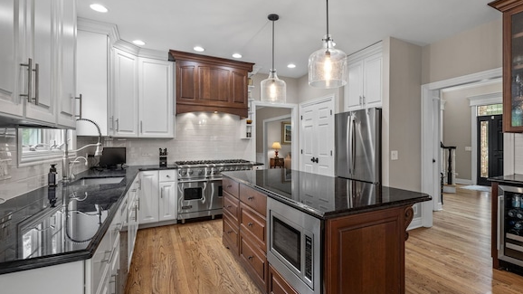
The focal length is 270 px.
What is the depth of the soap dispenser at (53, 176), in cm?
214.6
